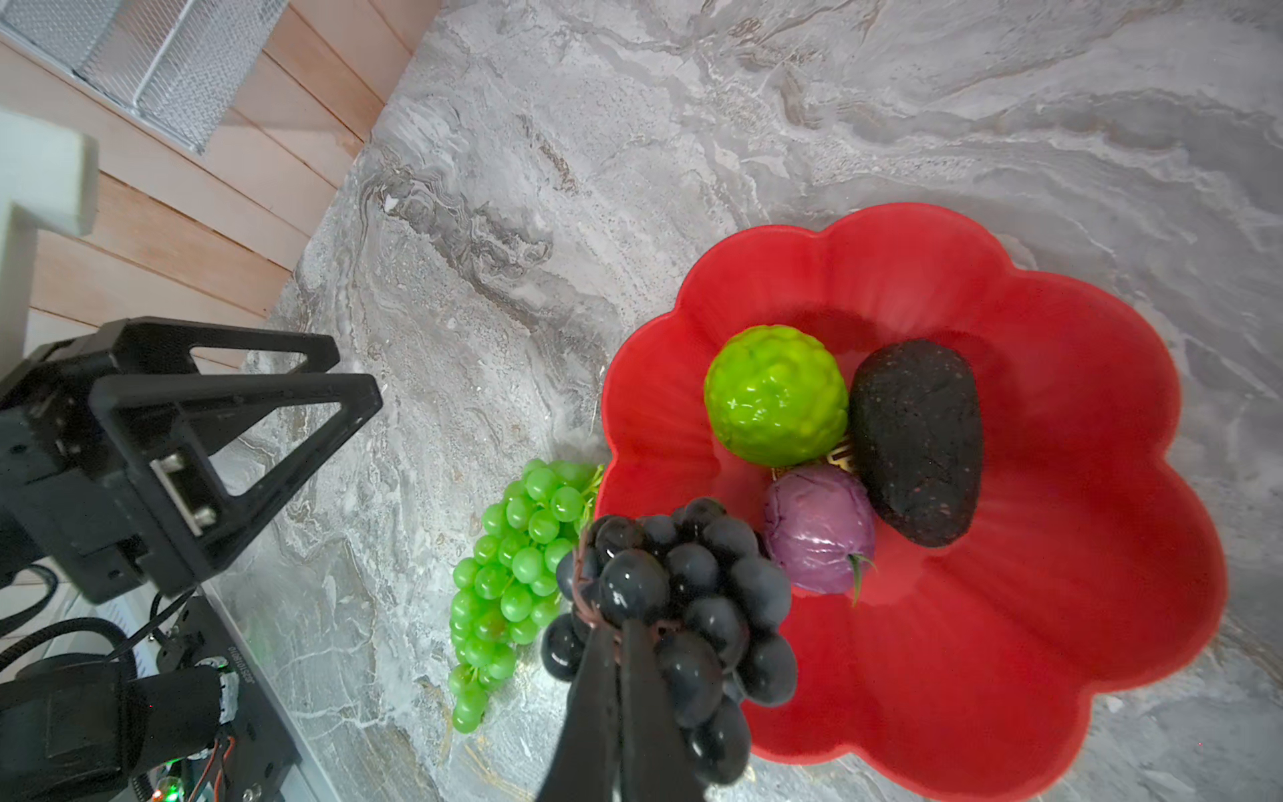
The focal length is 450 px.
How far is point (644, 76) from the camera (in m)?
0.385
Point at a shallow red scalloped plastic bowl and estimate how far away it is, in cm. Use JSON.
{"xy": [951, 678], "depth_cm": 19.9}
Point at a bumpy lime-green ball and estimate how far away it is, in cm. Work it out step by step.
Pixel: (772, 382)
Edges: (704, 396), (846, 396)
Span in pixels = 846 − 704 = 142 px
Physical span ≈ 6.7 cm
Distance from the camera = focal length × physical span ÷ span in pixels = 450 × 6.7 ÷ 142 = 21.2 cm
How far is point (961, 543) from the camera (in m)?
0.224
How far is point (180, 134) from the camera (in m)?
0.362
